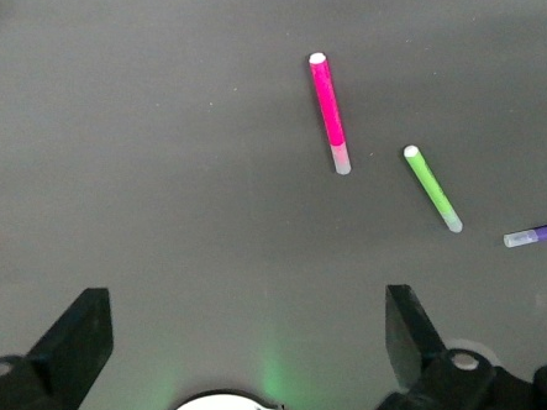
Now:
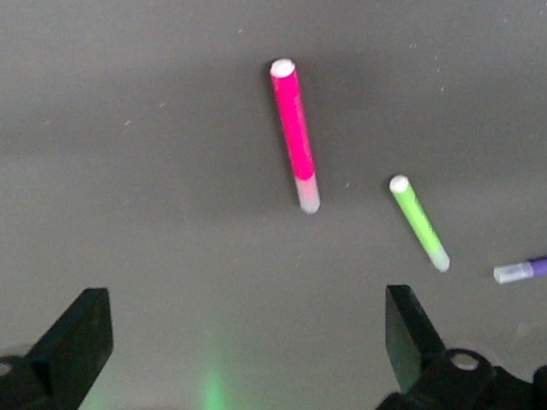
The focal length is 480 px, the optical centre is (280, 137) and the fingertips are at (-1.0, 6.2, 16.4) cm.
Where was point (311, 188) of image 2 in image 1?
[343, 153]
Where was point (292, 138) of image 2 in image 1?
[326, 112]
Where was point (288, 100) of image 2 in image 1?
[322, 81]
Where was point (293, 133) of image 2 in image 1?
[327, 107]
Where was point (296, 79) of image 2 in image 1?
[327, 66]
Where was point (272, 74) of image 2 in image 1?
[310, 62]
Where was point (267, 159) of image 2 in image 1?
[309, 132]
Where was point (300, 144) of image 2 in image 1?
[333, 116]
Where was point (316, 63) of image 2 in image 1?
[341, 56]
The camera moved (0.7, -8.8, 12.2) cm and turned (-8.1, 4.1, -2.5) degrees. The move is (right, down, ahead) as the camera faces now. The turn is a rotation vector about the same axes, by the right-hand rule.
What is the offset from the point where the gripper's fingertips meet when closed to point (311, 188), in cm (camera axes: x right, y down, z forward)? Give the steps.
Match in image 1: (343, 153)
Lens distortion: small
Without the rotation = (343, 153) rotated by (8.1, -4.1, 2.5) degrees = (309, 87)
Disparity in y = 87 - 188 = -101 px
Pixels from centre = 87 - 137 = -50 px
Depth = (focal length * move down - pixels from centre * move ahead) / disparity = (480 * (-8.8) - (-50) * 12.2) / (-101) = (-4224 - (-610)) / (-101) = -3614 / (-101) = 35.8 cm
Right of the camera = (x - centre x) * depth / focal length = (311 - 280) * 35.8 / 480 = 2.3 cm
Down from the camera = (y - centre y) * depth / focal length = (188 - 137) * 35.8 / 480 = 3.8 cm
Offset = (right, down, depth) - fingertips = (2.3, 3.8, 35.8) - (-1.0, 6.2, 16.4) = (3.3, -2.4, 19.4) cm
Between the fingers? no
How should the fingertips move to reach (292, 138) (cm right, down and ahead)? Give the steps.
Match in image 1: (326, 112)
Lens distortion: small
Without the rotation = (326, 112) rotated by (8.1, -4.1, 2.5) degrees = (295, 45)
Disparity in y = 45 - 138 = -93 px
Pixels from centre = 45 - 137 = -92 px
Depth = (focal length * move down - pixels from centre * move ahead) / disparity = (480 * (-8.8) - (-92) * 12.2) / (-93) = (-4224 - (-1122.4)) / (-93) = -3101.6 / (-93) = 33.4 cm
Right of the camera = (x - centre x) * depth / focal length = (292 - 280) * 33.4 / 480 = 0.8 cm
Down from the camera = (y - centre y) * depth / focal length = (138 - 137) * 33.4 / 480 = 0.1 cm
Offset = (right, down, depth) - fingertips = (0.8, 0.1, 33.4) - (-1.0, 6.2, 16.4) = (1.8, -6.1, 17.0) cm
Between the fingers? no
